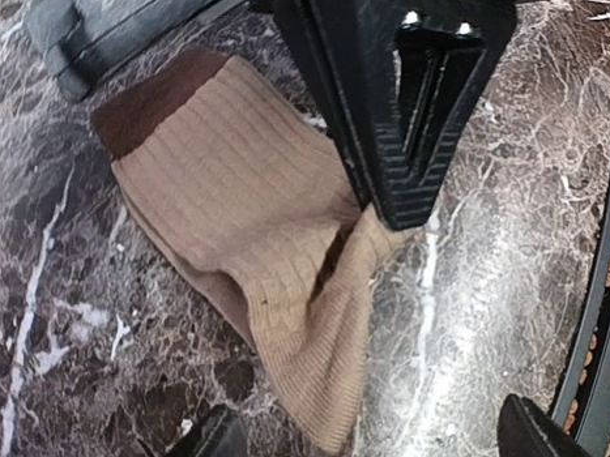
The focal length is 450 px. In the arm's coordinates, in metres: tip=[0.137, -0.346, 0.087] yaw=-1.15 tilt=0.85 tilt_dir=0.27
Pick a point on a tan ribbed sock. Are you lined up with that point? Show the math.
Tan ribbed sock: pixel (233, 186)
Spot straight below the gripper: (360, 416)
Error right in the image ≈ -0.044 m
Error up in the image ≈ 0.085 m
Image right, in the arm's axes = (cos(yaw), sin(yaw)) = (cos(-1.15), sin(-1.15)) = (0.408, -0.913)
Image up, in the arm's axes = (-sin(yaw), cos(yaw)) = (0.913, 0.408)
Move = error right × image right + error up × image up = -0.044 × (0.408, -0.913) + 0.085 × (0.913, 0.408) = (0.060, 0.075) m
New position = tip + move = (0.137, -0.346) + (0.060, 0.075) = (0.197, -0.271) m
Distance to move = √(0.060² + 0.075²) = 0.096 m
Lined up (within 0.02 m)? 0.096 ≥ 0.02, so no
